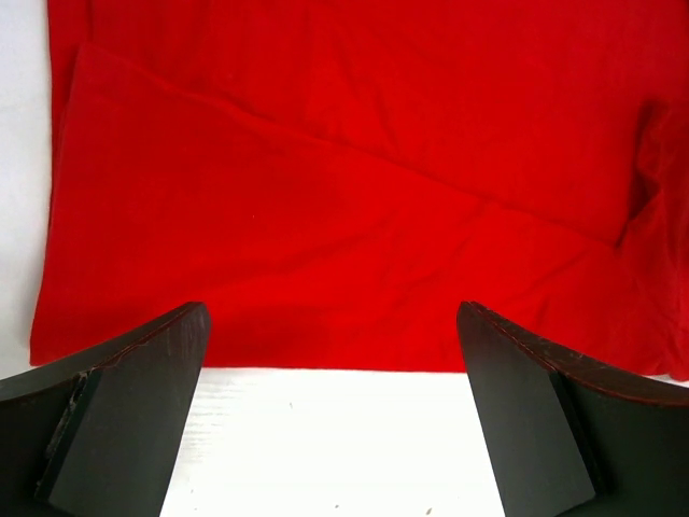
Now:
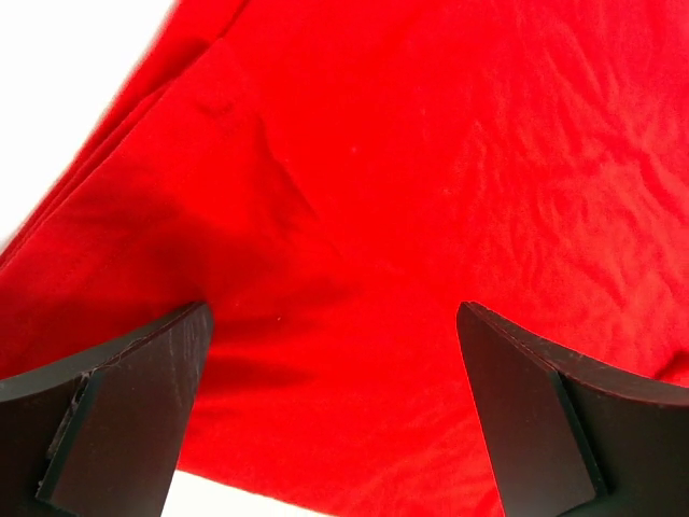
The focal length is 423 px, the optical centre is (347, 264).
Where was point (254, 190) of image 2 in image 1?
hidden
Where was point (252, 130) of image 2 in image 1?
hidden
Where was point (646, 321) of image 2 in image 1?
hidden
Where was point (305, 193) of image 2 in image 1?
hidden
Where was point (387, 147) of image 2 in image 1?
hidden
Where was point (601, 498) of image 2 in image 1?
on the gripper
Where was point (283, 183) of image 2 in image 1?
hidden
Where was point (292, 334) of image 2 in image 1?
out of view
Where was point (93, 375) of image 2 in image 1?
on the gripper
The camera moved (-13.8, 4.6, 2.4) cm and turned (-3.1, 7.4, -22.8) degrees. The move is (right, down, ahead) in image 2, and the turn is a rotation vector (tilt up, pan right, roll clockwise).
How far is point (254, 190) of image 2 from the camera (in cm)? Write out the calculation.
Same point in image 1: hidden, so can't triangulate
Depth by eye: about 14.9 cm
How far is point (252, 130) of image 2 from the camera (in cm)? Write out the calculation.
Same point in image 1: hidden, so can't triangulate
Depth by eye: about 14.4 cm
